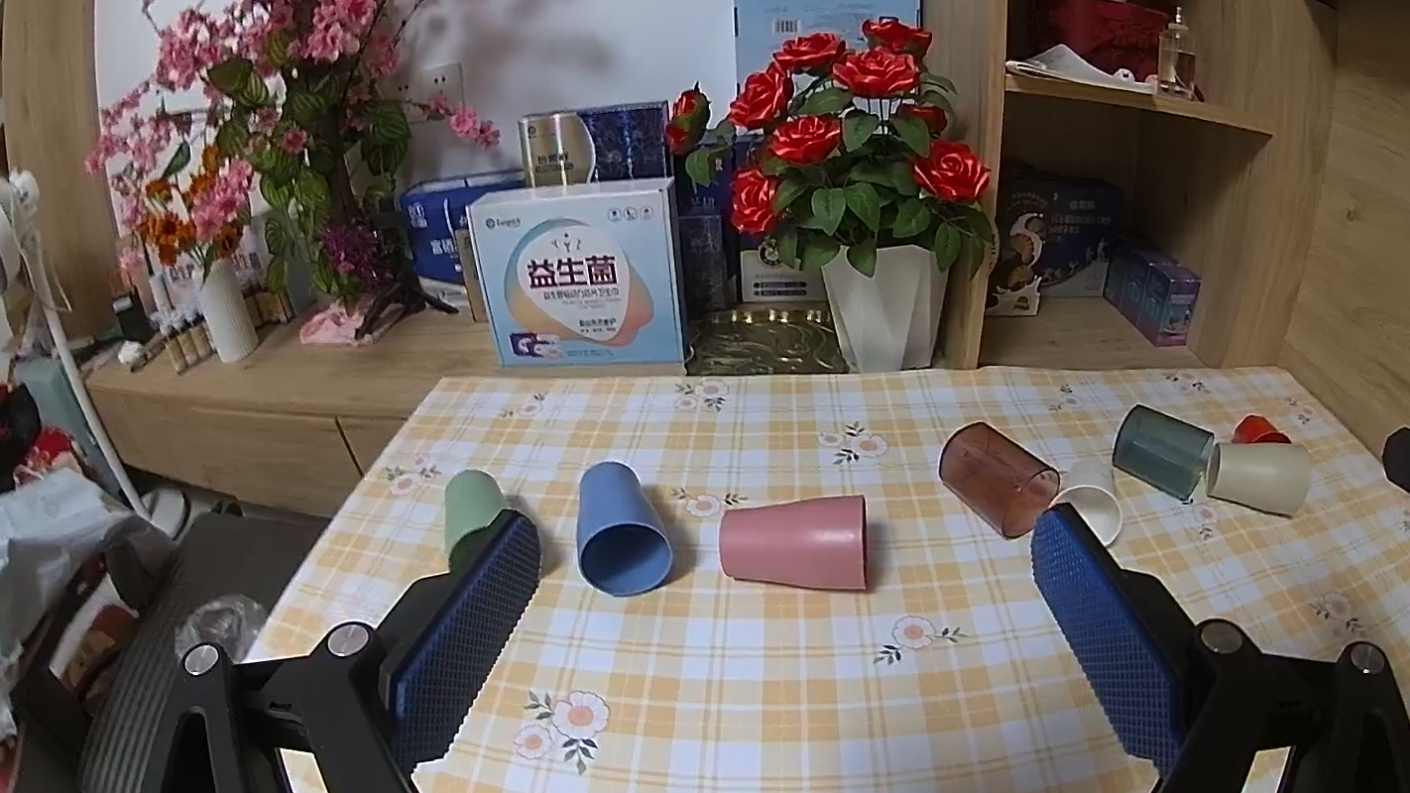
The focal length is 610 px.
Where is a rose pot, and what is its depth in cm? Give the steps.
Pixel: (887, 314)
Edges: (832, 312), (941, 306)
Size in pixels = √((941 − 832)² + (312 − 306)²) = 109 px
Real size ≈ 13.1 cm
Distance from the camera = focal length × real size / size in pixels = 610 × 13.1 / 109 = 73.3 cm
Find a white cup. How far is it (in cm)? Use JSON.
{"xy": [1262, 475], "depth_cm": 44.1}
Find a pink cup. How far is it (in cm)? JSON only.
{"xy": [805, 542], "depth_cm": 41.0}
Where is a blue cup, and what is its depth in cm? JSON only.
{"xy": [624, 546], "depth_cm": 46.4}
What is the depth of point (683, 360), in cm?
80.8
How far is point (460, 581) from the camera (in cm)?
8.3
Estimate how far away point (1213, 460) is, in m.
0.485
